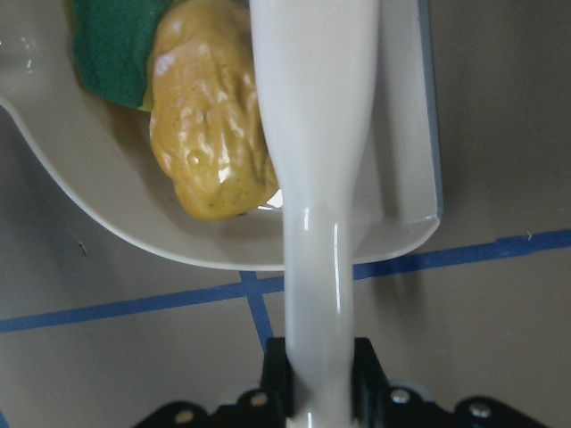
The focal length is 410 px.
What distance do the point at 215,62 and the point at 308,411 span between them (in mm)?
133

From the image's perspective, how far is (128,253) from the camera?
26.0 cm

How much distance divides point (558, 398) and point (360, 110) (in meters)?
0.220

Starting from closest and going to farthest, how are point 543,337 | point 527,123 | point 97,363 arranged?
point 527,123 < point 543,337 < point 97,363

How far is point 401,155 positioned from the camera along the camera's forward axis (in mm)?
209

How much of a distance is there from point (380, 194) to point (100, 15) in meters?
0.166

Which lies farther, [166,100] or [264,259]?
[264,259]

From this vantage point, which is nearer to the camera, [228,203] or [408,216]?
[228,203]

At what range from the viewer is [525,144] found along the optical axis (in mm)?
198

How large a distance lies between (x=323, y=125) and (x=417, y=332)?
15.9 cm

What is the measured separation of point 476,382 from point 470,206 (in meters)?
0.110

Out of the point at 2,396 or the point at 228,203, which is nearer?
the point at 228,203

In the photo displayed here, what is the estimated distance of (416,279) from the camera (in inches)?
9.03

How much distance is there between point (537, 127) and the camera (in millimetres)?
195

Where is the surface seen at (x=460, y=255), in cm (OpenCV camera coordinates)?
(9.1, 2.4, 22.0)

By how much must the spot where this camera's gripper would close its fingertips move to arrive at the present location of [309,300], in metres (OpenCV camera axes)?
(-0.005, -0.030, -0.022)

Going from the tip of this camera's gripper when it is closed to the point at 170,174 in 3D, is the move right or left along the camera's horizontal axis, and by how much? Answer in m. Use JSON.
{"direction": "left", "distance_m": 0.064}

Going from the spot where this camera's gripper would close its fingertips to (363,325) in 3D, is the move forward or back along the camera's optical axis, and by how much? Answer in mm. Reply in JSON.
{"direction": "forward", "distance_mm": 84}

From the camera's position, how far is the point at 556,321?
224 millimetres

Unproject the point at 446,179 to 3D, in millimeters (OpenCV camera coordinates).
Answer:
(79, -16, 209)

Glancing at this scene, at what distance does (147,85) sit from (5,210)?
0.480ft

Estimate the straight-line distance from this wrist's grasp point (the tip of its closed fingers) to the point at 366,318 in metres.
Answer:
0.089

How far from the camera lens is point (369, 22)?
0.428ft

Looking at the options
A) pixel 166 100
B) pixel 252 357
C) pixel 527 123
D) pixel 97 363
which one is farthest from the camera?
pixel 97 363

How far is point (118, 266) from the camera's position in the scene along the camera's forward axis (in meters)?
0.264

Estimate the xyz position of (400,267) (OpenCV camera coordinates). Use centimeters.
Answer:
(6.1, 3.1, 22.9)

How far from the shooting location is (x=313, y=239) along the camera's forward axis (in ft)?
0.448
